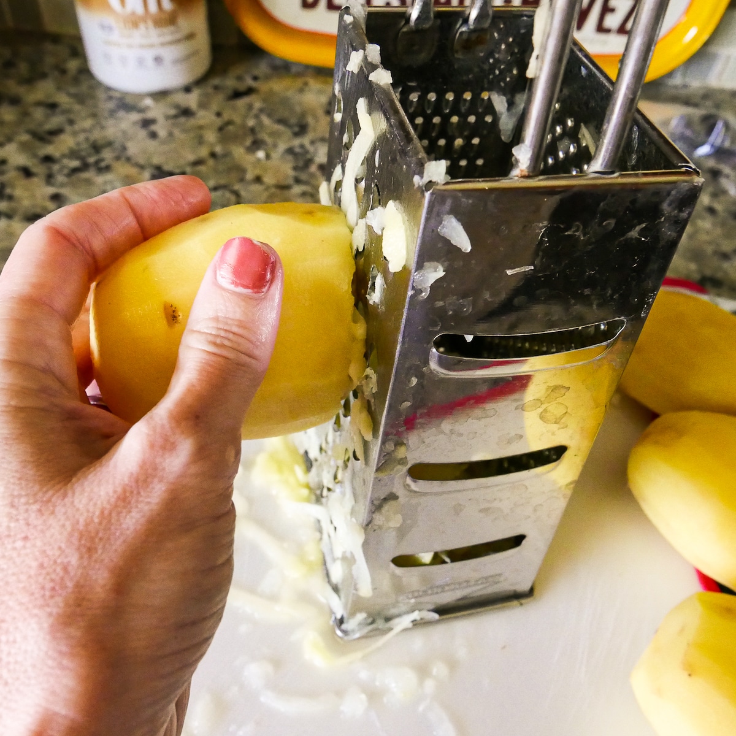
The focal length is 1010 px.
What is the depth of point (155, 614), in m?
0.281
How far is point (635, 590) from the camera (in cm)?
41.9
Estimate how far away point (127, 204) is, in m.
0.342
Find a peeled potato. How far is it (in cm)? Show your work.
Pixel: (170, 295)
Edges: (91, 324), (353, 306)
Apparent size = √((353 − 91)² + (324 − 306)²) = 263 px
Physical size ≈ 8.5 cm
Distance = focal length × physical size ÷ apparent size = 1010 × 8.5 ÷ 263 = 32.6 cm
